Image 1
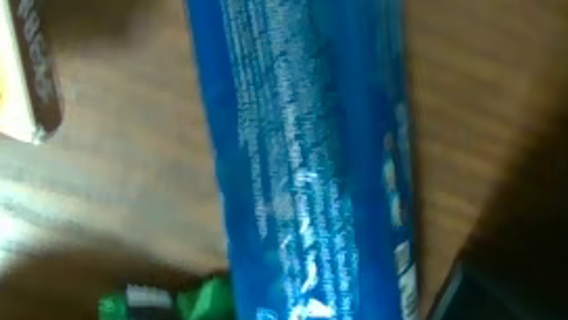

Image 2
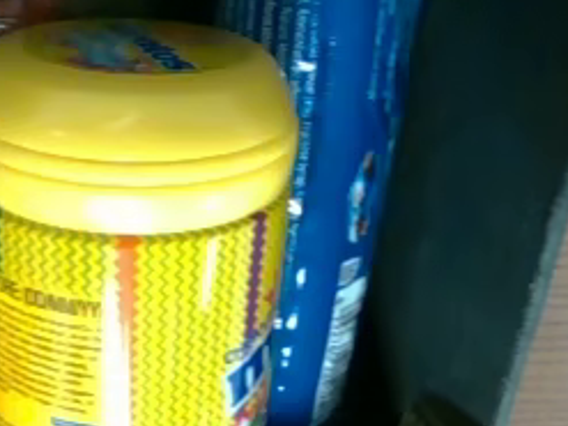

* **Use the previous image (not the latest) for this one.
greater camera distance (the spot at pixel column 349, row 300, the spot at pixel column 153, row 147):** the spot at pixel column 153, row 147
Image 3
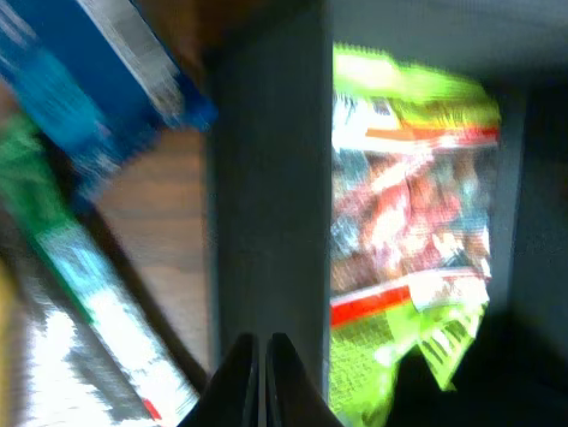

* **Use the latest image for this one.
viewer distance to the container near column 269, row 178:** 11.8 cm
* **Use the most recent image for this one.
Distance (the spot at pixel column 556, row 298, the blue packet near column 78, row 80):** 25.8 cm
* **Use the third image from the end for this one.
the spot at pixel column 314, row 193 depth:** 13.8 cm
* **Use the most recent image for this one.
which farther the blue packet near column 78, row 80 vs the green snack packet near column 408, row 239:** the green snack packet
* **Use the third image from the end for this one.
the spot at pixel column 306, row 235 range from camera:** 13.9 cm
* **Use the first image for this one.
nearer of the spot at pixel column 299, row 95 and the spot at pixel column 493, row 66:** the spot at pixel column 299, row 95
